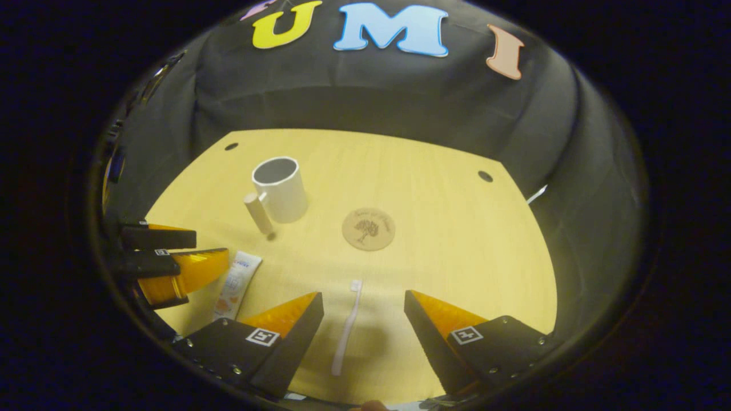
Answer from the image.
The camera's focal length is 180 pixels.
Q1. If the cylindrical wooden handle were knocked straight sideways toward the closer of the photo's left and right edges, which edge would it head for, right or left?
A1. left

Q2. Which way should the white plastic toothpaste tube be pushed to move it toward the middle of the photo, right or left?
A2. right

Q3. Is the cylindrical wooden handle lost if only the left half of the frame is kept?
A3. no

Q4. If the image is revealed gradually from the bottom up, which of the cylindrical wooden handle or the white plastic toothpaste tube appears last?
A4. the cylindrical wooden handle

